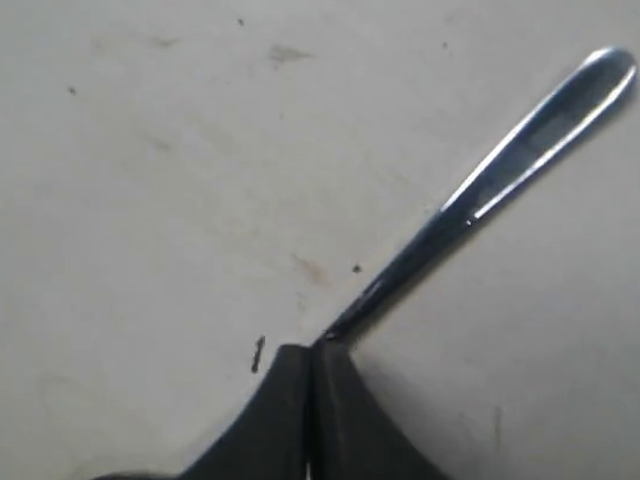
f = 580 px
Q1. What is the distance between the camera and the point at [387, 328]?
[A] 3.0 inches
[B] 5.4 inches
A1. [B] 5.4 inches

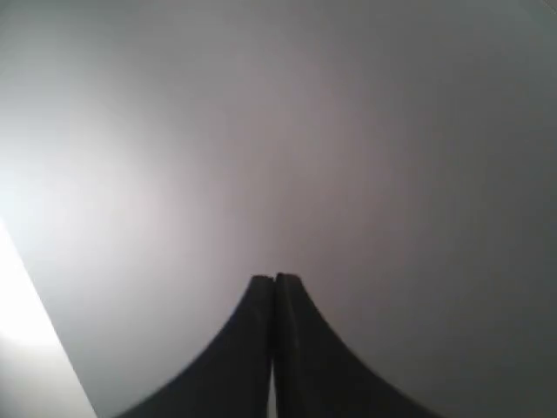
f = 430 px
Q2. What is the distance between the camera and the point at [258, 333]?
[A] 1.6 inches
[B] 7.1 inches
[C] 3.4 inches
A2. [C] 3.4 inches

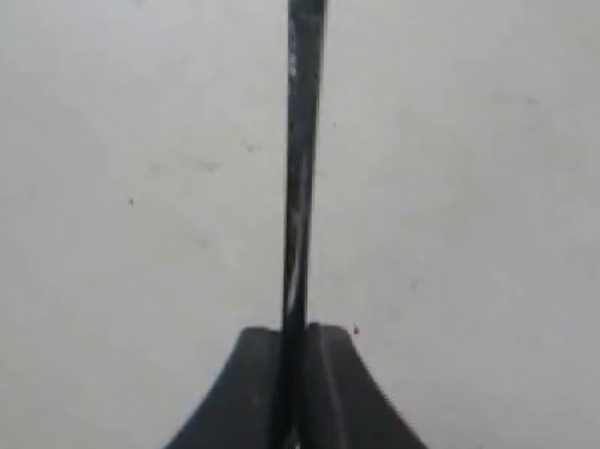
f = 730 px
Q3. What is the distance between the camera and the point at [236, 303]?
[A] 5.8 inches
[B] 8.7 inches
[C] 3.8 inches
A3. [B] 8.7 inches

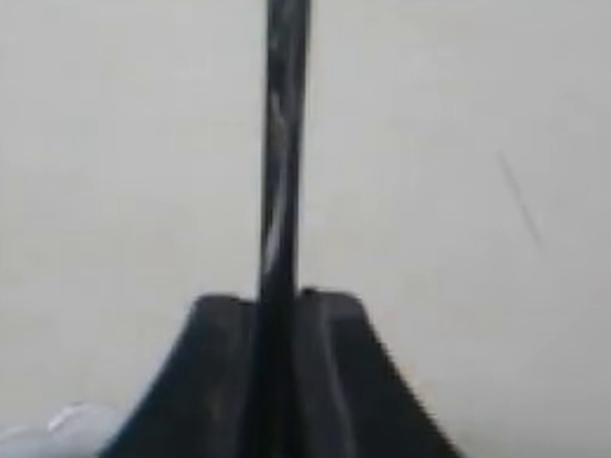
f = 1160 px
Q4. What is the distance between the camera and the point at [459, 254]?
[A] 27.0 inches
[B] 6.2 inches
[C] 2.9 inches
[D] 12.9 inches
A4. [D] 12.9 inches

